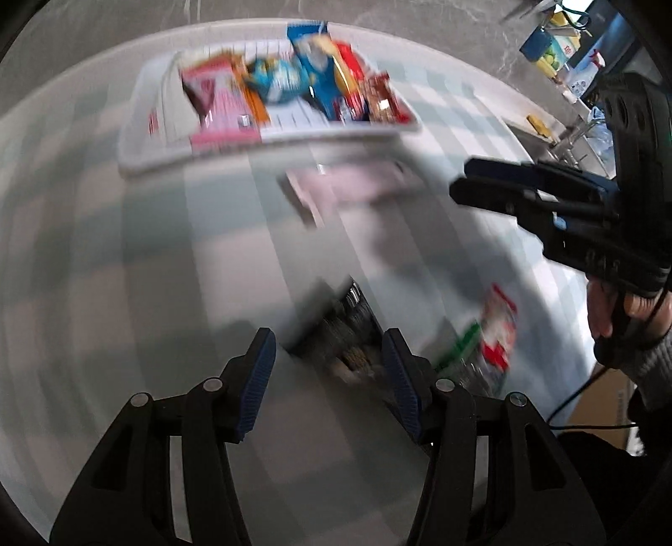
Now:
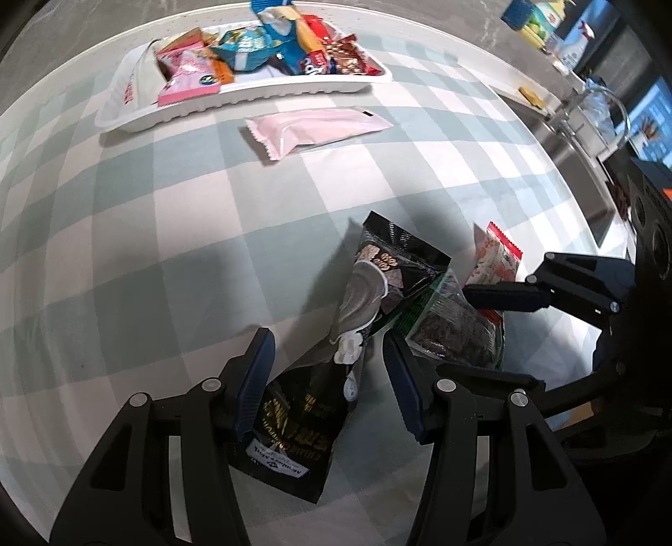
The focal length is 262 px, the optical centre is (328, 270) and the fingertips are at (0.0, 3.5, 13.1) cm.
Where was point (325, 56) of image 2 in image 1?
[359, 97]
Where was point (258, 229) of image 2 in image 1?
[302, 296]
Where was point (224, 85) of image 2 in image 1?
[262, 131]
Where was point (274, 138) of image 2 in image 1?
[317, 198]
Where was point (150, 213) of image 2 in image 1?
[191, 269]
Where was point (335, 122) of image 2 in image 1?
[373, 182]
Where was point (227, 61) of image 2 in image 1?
[258, 91]
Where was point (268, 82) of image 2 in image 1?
[307, 132]
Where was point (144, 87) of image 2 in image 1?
[172, 118]
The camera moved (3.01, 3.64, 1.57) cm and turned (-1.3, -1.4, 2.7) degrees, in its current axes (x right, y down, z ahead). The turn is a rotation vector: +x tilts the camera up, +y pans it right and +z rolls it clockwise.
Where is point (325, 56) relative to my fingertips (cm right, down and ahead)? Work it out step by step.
In image 1: (359, 97)
Lens distortion: too large to triangulate
Depth by eye ≈ 18.8 cm
Right of the camera ≈ -0.3 cm
Down from the camera ≈ -20.5 cm
From the fingertips = (right, down, depth) − fingertips = (-0.3, -20.5, 18.8) − (0.0, 3.5, 13.1) = (-0.3, -24.0, 5.7) cm
Between the fingers? no
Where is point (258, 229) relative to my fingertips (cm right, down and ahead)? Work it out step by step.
In image 1: (302, 296)
Lens distortion: small
Without the rotation = (302, 296) rotated by (1.3, 1.4, -2.7) degrees = (310, 291)
Disparity in y = 291 − 229 = 62 px
Pixels from centre = 291 − 270 = 21 px
Depth = (focal length × move down − pixels from centre × move ahead) ÷ disparity = (262 × 3.64 − 21 × 1.57) ÷ 62 = (953.68 − 32.97) ÷ 62 = 920.71 ÷ 62 = 14.9 cm
Right of the camera ≈ -4.2 cm
Down from the camera ≈ -2.4 cm
From the fingertips = (right, down, depth) − fingertips = (-4.2, -2.4, 14.9) − (0.0, 3.5, 13.1) = (-4.2, -5.9, 1.8) cm
Between the fingers? no
